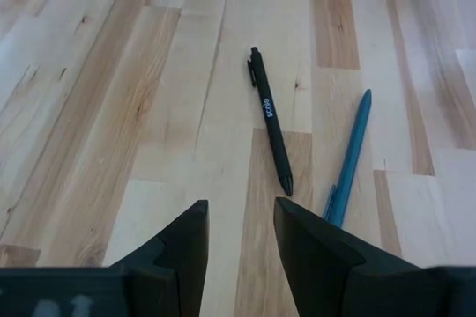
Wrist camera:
gripper aim correction toward the black pen at column 271, row 124: Right 35 mm; up 6 mm.
L/R offset from the fingertips to the blue pen at column 351, row 158: Right 91 mm.
the blue pen at column 351, row 158 depth estimate: 210 mm.
